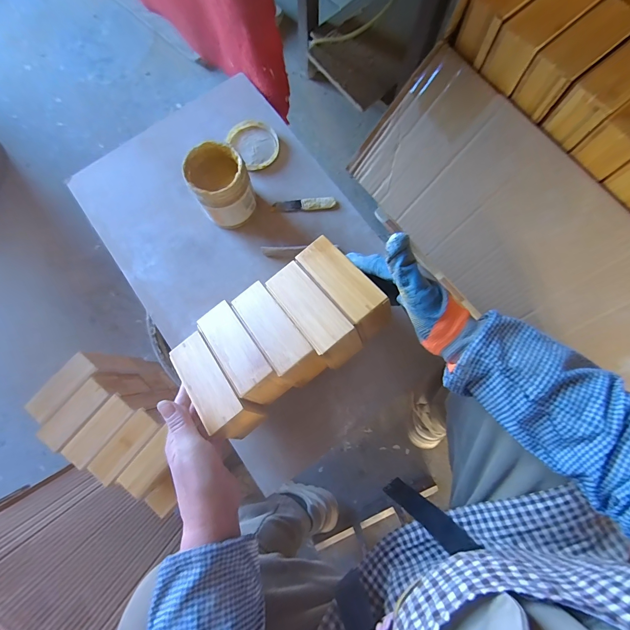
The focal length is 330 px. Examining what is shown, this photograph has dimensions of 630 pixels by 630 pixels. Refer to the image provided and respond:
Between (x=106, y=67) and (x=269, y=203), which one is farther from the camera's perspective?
(x=106, y=67)

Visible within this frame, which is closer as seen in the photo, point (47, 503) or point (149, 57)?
point (47, 503)

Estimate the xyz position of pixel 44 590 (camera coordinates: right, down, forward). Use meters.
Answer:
(-0.404, 0.411, 0.493)

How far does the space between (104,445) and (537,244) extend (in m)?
0.724

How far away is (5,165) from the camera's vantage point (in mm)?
1015

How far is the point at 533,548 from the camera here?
371 millimetres

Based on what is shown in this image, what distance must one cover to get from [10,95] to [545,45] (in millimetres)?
1483

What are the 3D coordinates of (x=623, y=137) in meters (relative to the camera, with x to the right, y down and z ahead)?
(0.328, -0.189, 0.350)

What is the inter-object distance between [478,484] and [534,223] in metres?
0.344

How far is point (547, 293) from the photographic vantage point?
45.8cm

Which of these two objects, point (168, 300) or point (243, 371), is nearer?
point (243, 371)

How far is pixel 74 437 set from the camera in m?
0.548

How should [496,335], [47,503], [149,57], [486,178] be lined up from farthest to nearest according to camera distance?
[149,57]
[47,503]
[486,178]
[496,335]

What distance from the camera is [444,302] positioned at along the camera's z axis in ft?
1.040

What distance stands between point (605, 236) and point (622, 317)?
106 mm

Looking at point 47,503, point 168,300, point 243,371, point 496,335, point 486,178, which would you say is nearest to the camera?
point 496,335

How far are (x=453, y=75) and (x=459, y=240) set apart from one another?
0.710ft

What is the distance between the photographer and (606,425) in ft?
0.921

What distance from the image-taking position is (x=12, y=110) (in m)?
1.035

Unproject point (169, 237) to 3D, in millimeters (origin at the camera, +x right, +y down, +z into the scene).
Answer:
(-234, -125, 529)

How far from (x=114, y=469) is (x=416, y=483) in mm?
655

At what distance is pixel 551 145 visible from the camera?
1.296ft

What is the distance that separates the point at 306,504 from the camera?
2.290ft
